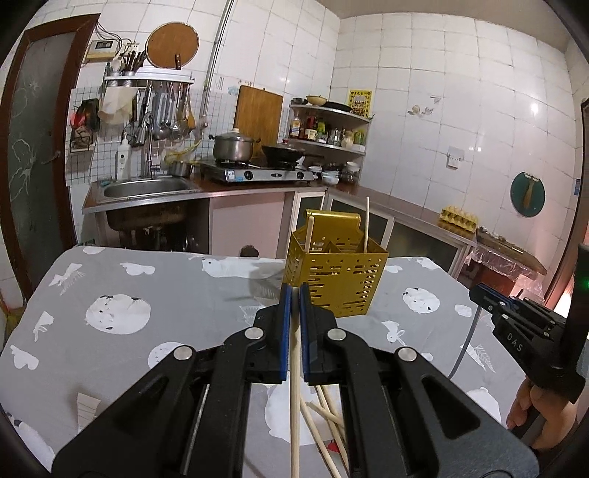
Input: From where this photo was taken, how far away is the spot at <436, 219>?
Output: 1.33 m
Input: what depth is the spot at <326, 45> at
Output: 1.75 m
Input: depth from camera for the spot at <236, 277>
Output: 0.43 m
Input: Estimate the camera's range to the spot at <189, 244>.
Output: 1.32 m
Input: Checking: how far is the spot at <190, 274> from the spot at <326, 45>?
Output: 2.51 m
Input: Depth reading at the spot at <190, 274>?
Output: 0.41 m
